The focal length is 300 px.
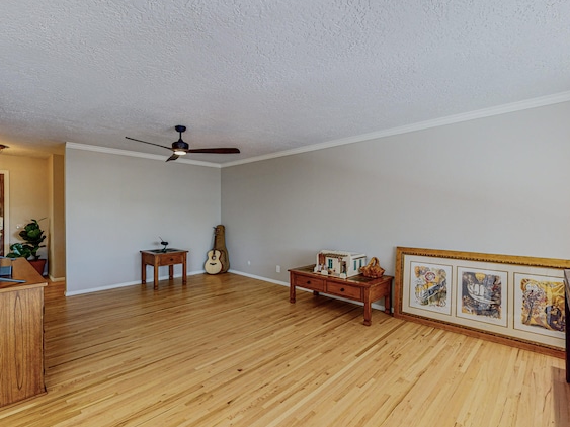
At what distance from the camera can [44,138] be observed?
4341 millimetres

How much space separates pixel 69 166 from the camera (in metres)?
4.65

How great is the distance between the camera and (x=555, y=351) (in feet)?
9.47

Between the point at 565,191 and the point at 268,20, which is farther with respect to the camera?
the point at 565,191

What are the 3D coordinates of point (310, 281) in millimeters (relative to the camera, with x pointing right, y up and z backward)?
(354, -980, -4246)

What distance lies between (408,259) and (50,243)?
21.6ft

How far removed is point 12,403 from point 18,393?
6 cm

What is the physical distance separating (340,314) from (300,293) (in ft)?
3.61

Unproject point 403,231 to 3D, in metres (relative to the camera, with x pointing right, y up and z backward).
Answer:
(1.55, -0.24, -3.95)

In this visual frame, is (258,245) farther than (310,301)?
Yes

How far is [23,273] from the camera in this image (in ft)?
8.31

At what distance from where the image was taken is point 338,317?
3836mm

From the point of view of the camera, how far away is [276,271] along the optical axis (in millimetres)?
5550

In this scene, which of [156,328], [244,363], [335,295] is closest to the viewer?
[244,363]

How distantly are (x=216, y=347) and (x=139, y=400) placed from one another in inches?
35.8

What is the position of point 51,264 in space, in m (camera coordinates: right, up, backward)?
(-4.65, -1.02, -5.71)

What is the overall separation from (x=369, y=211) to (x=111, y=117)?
3530 mm

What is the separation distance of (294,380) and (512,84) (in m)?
3.16

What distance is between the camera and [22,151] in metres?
5.34

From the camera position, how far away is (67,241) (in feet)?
15.2

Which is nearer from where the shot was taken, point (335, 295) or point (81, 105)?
point (81, 105)

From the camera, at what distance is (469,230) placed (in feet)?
11.3

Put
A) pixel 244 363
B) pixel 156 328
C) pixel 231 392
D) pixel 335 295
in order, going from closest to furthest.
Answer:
pixel 231 392
pixel 244 363
pixel 156 328
pixel 335 295
